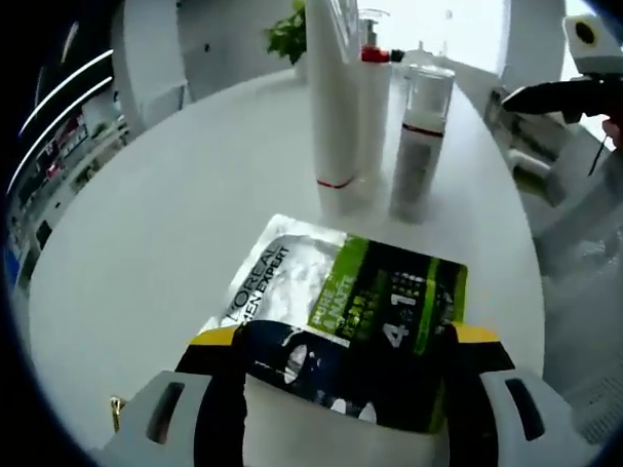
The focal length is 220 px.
real distance the surface at (298, 177) to the surface at (255, 130): 7.5 in
farther from camera (the surface at (500, 212) vs the surface at (511, 300)): the surface at (500, 212)
camera range gap the surface at (255, 130) over the surface at (298, 177): 4.7 in
camera range to the surface at (270, 367): 4.2 in
sensor-to-surface at (407, 149) distance: 4.8 in
the surface at (406, 309) z-depth: 4.7 in
